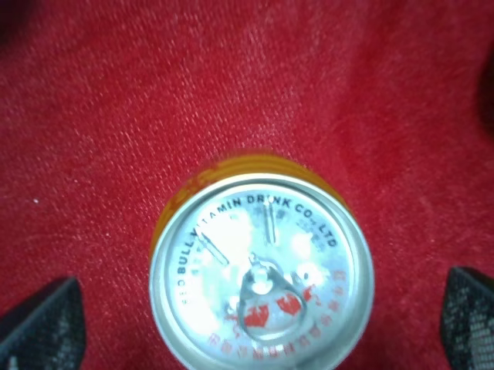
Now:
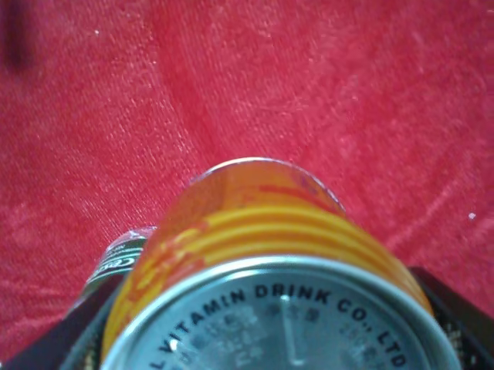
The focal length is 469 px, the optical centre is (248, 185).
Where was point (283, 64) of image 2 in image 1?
hidden
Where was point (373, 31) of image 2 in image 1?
[376, 196]
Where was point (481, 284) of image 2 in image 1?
out of view
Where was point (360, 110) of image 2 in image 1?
hidden
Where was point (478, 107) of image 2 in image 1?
out of view
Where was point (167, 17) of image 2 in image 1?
[126, 180]
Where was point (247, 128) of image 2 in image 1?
hidden
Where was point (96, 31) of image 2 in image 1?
[37, 198]
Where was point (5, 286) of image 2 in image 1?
out of view
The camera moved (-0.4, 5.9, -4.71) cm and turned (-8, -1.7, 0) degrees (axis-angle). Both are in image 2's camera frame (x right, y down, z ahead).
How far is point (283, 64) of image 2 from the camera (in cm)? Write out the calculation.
Same point in image 1: hidden, so can't triangulate
Depth ≈ 26.1 cm
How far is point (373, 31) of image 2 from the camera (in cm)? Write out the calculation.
Same point in image 1: (376, 196)
Lens distortion: small
Corrected for the turn = (376, 196) rotated by (8, 1.7, 0) degrees = (392, 130)
Shift in y = 130 - 31 = 99 px
Pixels from centre = 130 - 185 = -55 px
Depth = (focal length * move down - pixels from centre * move ahead) / shift = (469 * 5.9 - (-55) * (-4.71)) / 99 = (2767.1 - 259.05) / 99 = 2508.05 / 99 = 25.3 cm
